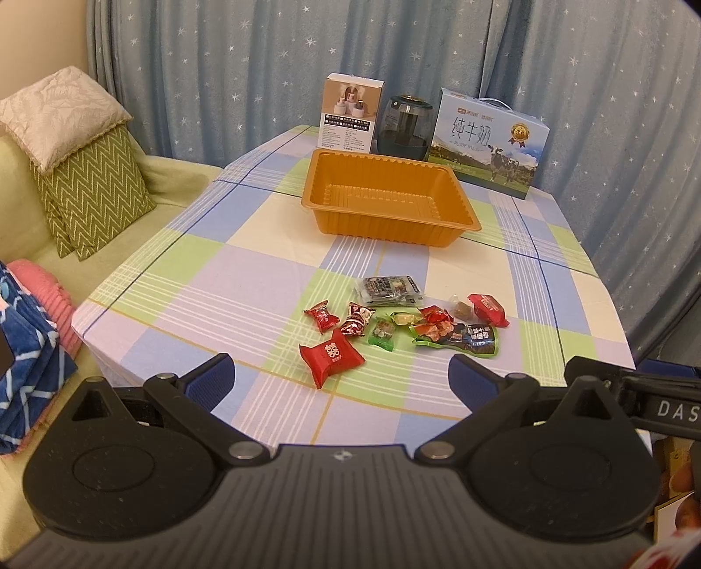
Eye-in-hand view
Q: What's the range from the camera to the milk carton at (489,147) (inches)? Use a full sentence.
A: The distance between the lens and the milk carton at (489,147) is 26.9 inches.
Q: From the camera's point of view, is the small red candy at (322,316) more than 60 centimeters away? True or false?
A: False.
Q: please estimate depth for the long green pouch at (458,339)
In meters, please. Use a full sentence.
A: From the lens, the long green pouch at (458,339) is about 0.362 meters away.
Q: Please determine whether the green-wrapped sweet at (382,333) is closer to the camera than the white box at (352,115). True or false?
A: True.
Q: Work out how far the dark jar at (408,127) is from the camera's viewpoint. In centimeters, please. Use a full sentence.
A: The dark jar at (408,127) is at a depth of 70.7 centimeters.
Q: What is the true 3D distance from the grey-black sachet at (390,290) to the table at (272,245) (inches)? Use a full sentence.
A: A straight line from the grey-black sachet at (390,290) to the table at (272,245) would be 7.4 inches long.
